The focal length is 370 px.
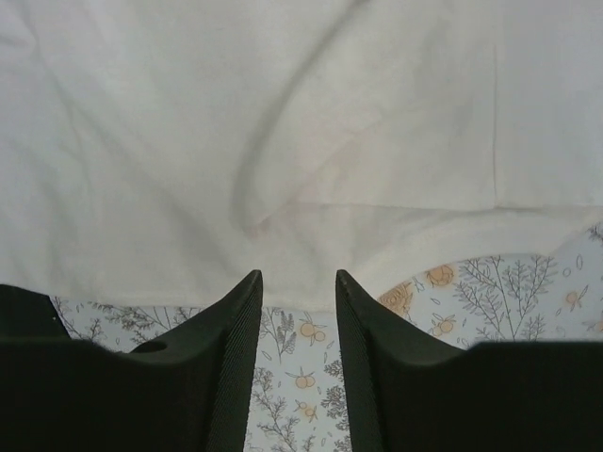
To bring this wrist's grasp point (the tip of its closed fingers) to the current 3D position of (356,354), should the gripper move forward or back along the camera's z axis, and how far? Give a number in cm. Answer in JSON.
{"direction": "back", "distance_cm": 5.6}

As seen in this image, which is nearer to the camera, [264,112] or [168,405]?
[168,405]

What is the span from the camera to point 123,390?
43 mm

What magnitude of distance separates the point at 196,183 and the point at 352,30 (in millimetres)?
138

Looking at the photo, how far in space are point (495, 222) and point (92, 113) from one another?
11.05 inches

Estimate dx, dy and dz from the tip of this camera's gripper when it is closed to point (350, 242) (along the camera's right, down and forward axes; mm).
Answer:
(35, -10, 113)

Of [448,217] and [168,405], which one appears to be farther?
[448,217]

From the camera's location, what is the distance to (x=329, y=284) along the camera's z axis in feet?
0.89

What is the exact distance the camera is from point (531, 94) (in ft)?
0.78

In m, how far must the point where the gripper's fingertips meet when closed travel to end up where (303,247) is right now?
0.11

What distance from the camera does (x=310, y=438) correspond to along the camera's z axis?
310 mm

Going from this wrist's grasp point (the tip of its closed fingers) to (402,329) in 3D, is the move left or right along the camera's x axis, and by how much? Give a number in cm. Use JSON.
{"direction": "right", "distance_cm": 2.5}

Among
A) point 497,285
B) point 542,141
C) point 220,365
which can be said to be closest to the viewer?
point 220,365

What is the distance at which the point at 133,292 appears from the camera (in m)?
0.27

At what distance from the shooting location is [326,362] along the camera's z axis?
28.9 cm

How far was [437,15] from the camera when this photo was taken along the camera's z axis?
0.22 m

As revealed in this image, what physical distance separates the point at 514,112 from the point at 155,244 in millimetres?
258

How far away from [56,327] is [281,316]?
170 mm

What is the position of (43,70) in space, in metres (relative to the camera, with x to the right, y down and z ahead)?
(-0.160, -0.099, 0.226)

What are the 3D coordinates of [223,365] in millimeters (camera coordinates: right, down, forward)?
(-17, 29, 79)

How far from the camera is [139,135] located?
9.39 inches

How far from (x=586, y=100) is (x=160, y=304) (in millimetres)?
324

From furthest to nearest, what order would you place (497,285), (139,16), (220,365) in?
1. (497,285)
2. (139,16)
3. (220,365)

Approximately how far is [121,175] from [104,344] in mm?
132

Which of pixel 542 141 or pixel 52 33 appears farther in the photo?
pixel 542 141

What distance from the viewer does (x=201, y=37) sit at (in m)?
0.22

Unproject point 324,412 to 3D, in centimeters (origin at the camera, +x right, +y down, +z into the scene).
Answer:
(1.9, 15.0, 30.3)
